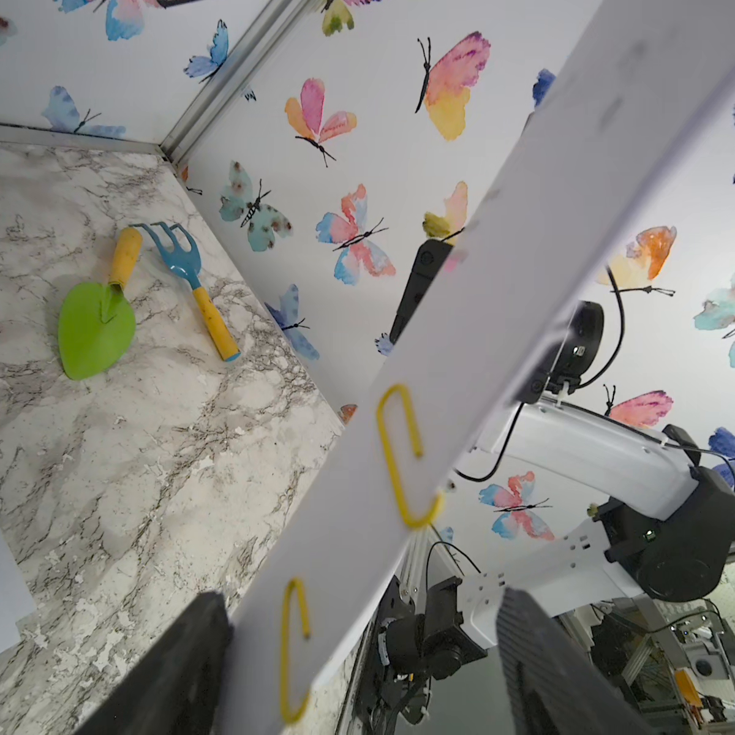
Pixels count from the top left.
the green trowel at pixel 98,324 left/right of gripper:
left
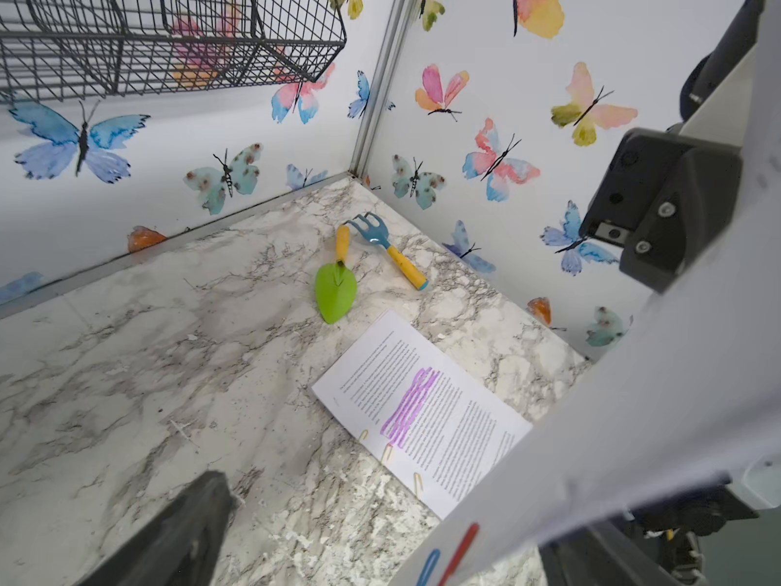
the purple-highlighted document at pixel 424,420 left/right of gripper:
right
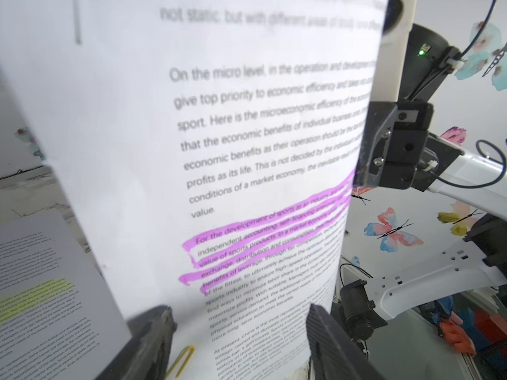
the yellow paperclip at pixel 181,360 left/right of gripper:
left
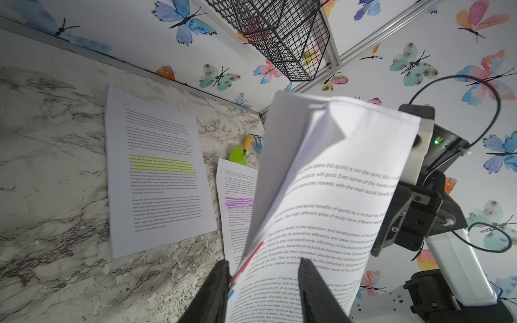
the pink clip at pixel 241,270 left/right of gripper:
left
